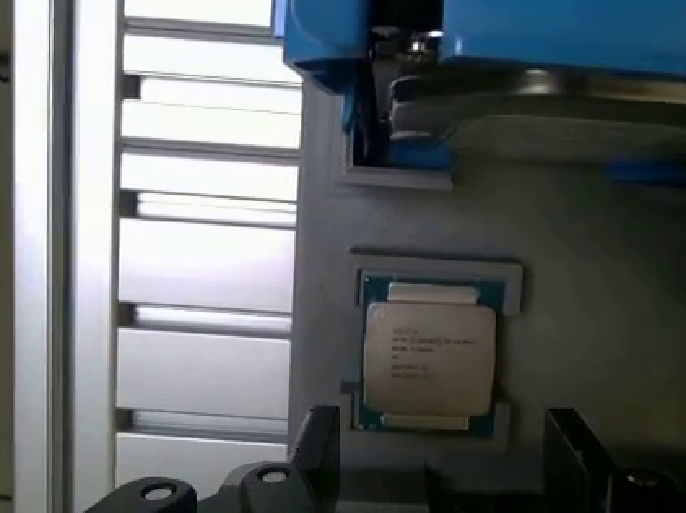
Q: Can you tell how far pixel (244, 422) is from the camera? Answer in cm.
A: Roughly 23.4 centimeters.
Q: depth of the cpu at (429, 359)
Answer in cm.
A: Roughly 20.4 centimeters from the viewpoint.
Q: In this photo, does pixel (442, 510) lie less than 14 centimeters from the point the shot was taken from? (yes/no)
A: No
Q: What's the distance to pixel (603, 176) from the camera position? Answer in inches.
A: Pixel (603, 176) sits about 8.1 inches away.
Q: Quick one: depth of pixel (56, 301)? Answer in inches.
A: I'd say 9.1 inches.
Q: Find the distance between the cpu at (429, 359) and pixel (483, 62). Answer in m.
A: My estimate is 0.155 meters.
